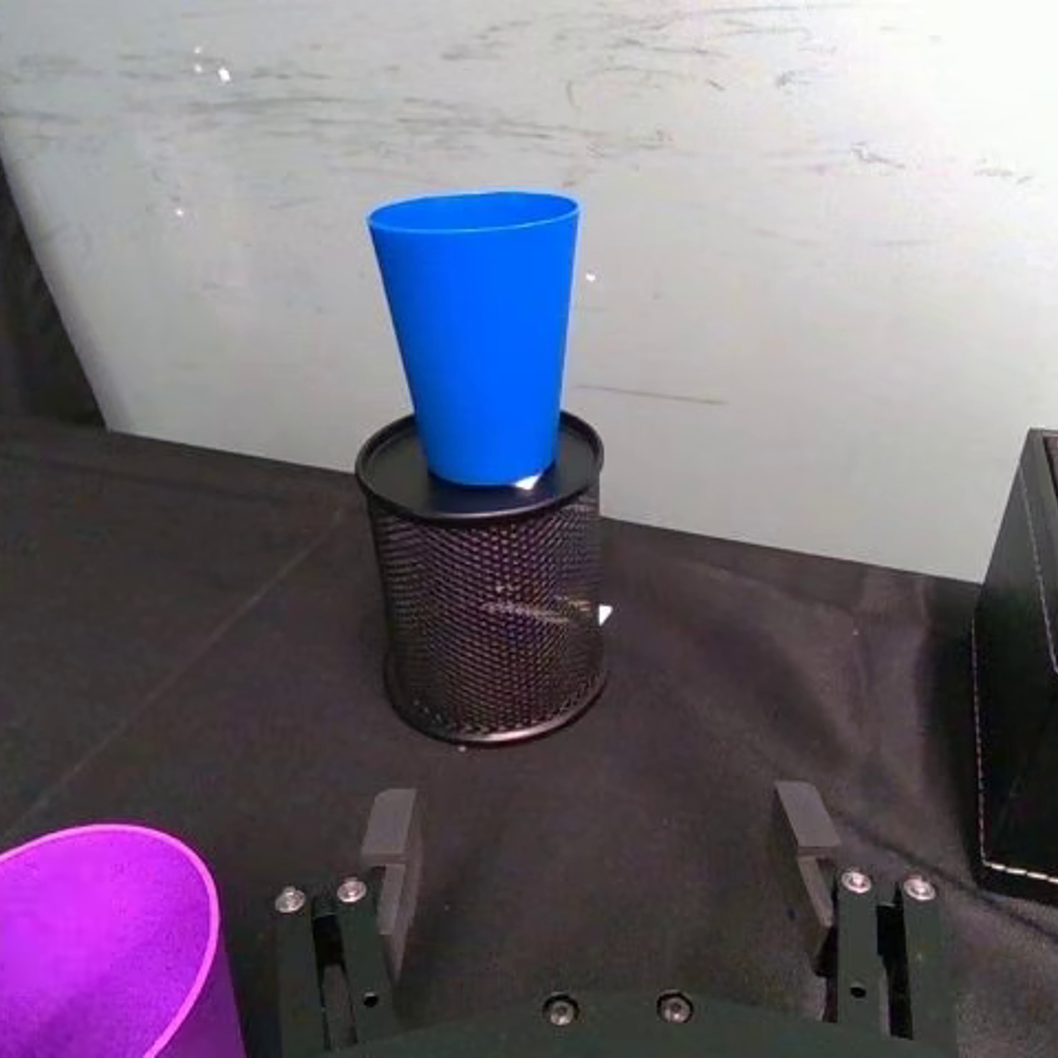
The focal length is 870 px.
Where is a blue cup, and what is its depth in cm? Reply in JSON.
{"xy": [472, 331], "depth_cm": 24.7}
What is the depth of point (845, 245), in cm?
57.9
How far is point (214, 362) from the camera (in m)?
0.876
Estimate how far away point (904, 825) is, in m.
0.275
